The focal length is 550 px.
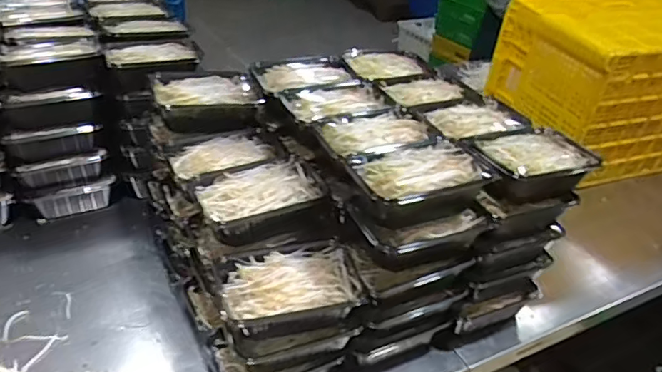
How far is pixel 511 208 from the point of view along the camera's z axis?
81.1cm

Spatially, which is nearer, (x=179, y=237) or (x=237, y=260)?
(x=237, y=260)

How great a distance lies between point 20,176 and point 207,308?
48.4 cm

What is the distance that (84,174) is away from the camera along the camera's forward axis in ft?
3.546

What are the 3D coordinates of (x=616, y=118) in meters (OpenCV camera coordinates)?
(0.649, -0.153, 1.245)

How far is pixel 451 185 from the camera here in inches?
27.82

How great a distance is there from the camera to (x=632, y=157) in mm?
1341

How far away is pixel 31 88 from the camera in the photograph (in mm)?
984

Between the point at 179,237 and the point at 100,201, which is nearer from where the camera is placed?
the point at 179,237

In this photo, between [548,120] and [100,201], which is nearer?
[100,201]

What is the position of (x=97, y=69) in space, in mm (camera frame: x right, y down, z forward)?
(-429, -214, 1006)

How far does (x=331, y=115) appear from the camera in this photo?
2.844 feet

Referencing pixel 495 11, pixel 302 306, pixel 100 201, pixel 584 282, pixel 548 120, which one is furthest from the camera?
pixel 495 11

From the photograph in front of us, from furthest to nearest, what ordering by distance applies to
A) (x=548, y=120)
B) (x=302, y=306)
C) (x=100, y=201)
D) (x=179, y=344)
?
(x=548, y=120) → (x=100, y=201) → (x=179, y=344) → (x=302, y=306)

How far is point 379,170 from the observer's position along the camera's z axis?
0.721 m

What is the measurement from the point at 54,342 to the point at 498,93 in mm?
1150

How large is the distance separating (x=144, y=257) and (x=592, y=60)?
96.5 cm

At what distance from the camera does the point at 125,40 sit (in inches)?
43.00

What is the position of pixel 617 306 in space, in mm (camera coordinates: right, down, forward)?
(647, 273, 1238)

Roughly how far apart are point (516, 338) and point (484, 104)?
405 millimetres

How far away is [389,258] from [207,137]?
379mm

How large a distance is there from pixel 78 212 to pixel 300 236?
1.792 ft

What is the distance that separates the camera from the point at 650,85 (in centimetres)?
118.8
